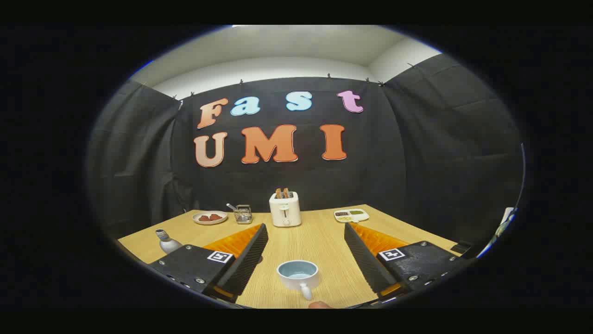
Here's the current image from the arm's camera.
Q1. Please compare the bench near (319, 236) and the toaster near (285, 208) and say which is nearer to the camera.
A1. bench

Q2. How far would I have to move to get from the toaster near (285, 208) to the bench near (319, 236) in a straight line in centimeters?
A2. 18.5

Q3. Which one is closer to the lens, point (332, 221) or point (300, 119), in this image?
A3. point (332, 221)

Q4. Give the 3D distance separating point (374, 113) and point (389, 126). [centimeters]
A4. 15.8

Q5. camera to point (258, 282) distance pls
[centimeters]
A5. 24.6

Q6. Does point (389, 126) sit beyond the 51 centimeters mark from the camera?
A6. Yes.

